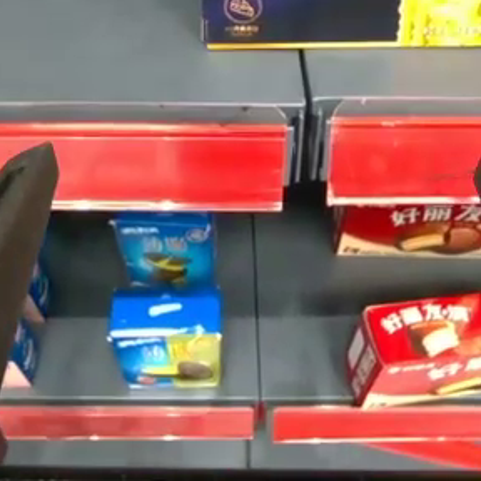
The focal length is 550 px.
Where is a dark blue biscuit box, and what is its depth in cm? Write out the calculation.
Location: (164, 237)
Endpoints: (121, 250), (214, 250)
Apparent span = 214 - 121 = 93 px
True span ≈ 9.4 cm
Depth = focal length * true span / apparent span = 550 * 9.4 / 93 = 55.6 cm
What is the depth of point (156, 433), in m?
0.559
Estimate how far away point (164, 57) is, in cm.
25.1
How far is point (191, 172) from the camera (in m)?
0.239
